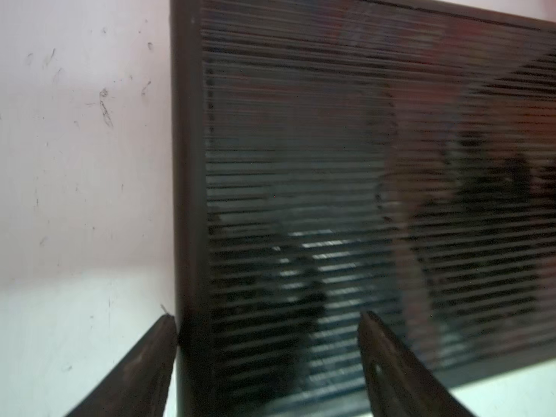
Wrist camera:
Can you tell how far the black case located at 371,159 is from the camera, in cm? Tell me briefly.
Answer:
Depth: 12.4 cm.
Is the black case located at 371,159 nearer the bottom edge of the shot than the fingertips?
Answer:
No.
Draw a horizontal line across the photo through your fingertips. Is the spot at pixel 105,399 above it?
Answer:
No.
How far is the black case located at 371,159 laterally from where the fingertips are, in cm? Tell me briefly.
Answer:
Just about 5.3 cm to the right.
